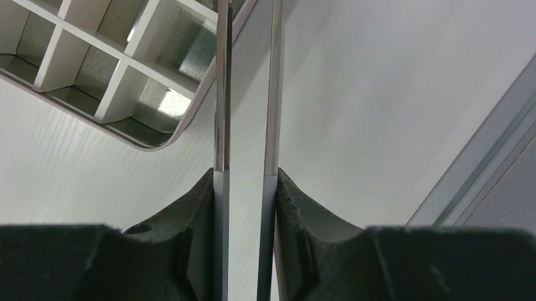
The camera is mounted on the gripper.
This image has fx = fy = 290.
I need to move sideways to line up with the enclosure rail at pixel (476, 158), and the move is 20 cm right.
